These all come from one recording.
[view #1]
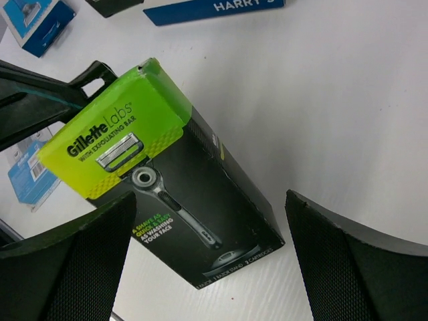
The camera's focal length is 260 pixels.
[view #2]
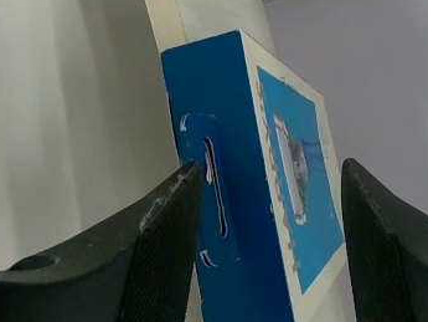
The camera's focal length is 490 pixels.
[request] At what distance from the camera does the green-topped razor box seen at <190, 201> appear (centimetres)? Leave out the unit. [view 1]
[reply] 19.5
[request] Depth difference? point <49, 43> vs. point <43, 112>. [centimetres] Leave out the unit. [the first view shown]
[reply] 31.2
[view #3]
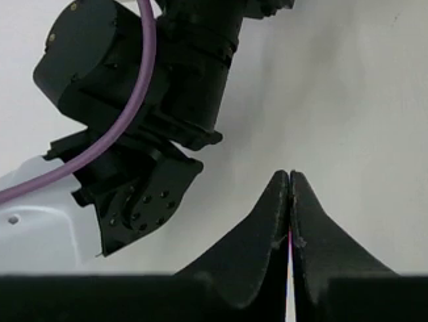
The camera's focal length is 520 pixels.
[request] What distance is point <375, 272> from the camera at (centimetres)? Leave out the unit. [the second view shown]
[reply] 9.6
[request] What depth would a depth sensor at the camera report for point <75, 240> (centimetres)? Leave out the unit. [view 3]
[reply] 31.9
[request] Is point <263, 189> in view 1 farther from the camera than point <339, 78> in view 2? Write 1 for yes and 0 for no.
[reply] 0
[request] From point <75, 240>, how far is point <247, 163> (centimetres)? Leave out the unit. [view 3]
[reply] 16.7
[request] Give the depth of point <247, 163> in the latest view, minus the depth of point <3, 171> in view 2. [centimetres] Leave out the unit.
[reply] 23.8
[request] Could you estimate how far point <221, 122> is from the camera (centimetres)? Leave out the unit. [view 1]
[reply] 31.3
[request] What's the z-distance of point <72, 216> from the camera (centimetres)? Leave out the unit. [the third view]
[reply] 31.2
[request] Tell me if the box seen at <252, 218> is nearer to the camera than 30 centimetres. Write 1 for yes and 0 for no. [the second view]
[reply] 1
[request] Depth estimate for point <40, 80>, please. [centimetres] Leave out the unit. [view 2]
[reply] 22.9
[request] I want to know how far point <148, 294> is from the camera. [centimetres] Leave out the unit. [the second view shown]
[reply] 9.2
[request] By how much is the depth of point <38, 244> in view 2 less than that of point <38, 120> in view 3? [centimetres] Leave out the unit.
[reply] 38.8
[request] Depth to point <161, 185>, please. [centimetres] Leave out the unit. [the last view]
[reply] 34.1
